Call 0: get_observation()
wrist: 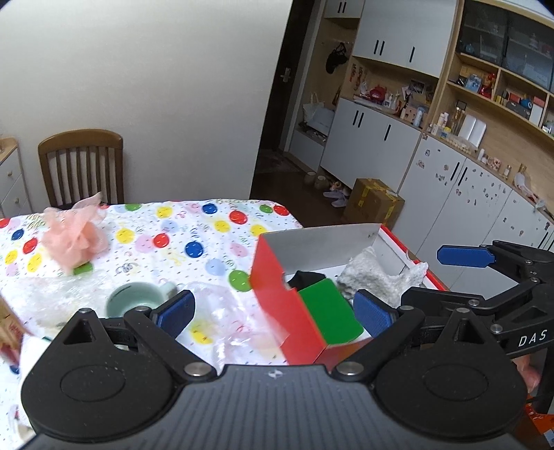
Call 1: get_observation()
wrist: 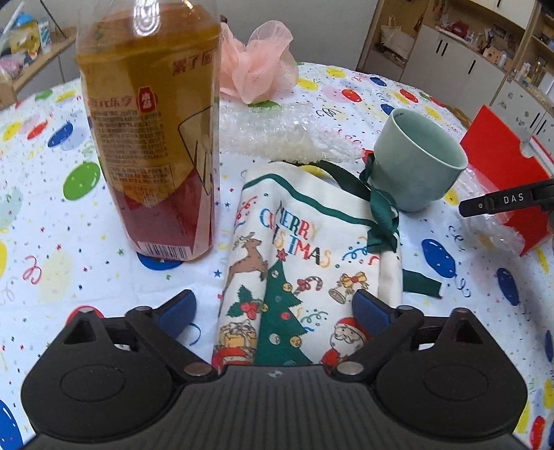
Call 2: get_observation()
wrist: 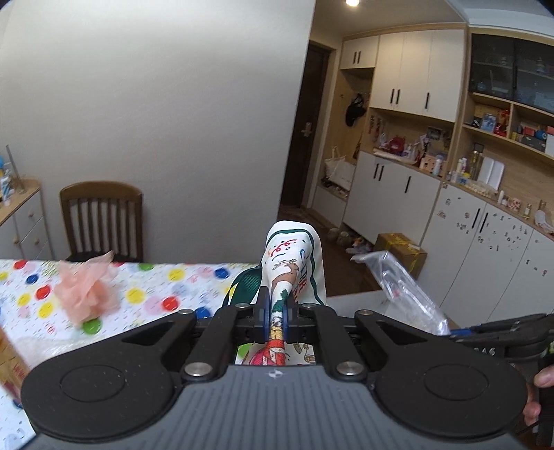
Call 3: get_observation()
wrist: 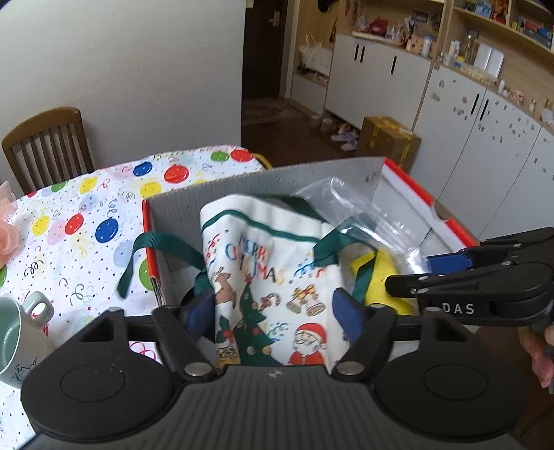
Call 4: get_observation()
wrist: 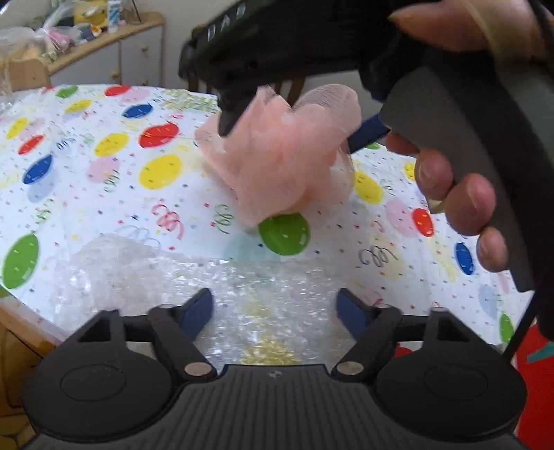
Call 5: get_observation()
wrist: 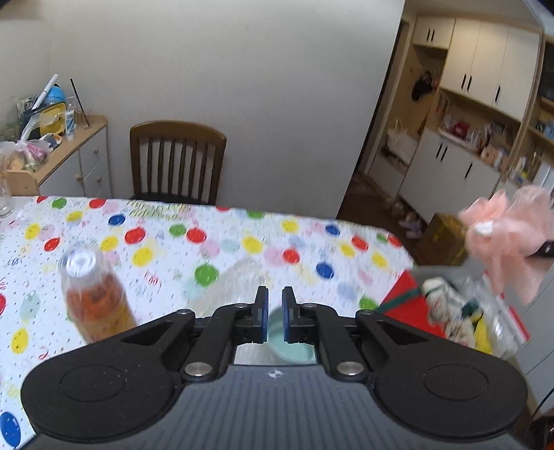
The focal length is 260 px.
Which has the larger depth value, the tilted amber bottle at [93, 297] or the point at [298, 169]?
point at [298, 169]
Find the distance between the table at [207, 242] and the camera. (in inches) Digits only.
19.2
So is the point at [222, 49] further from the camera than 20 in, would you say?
yes
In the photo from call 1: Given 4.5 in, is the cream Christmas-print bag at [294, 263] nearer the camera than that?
no
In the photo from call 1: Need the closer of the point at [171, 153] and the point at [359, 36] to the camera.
point at [171, 153]
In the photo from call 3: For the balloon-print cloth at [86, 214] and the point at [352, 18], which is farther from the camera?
point at [352, 18]
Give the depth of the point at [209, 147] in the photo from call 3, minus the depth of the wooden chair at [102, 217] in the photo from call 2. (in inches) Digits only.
-22.4
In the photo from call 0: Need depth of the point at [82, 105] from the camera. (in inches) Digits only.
30.8
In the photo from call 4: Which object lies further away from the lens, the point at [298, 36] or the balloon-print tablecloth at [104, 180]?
balloon-print tablecloth at [104, 180]
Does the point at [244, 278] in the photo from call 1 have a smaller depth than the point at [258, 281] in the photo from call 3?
yes
